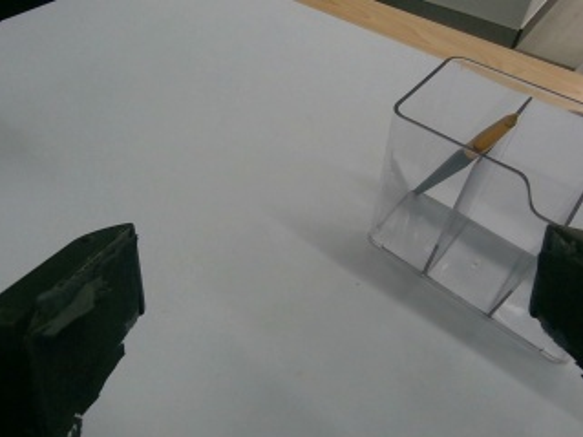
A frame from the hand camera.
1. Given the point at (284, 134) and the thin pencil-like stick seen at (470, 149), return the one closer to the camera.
the thin pencil-like stick seen at (470, 149)
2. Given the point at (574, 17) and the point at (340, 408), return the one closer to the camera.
the point at (340, 408)
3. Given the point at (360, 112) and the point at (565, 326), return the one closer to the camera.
the point at (565, 326)
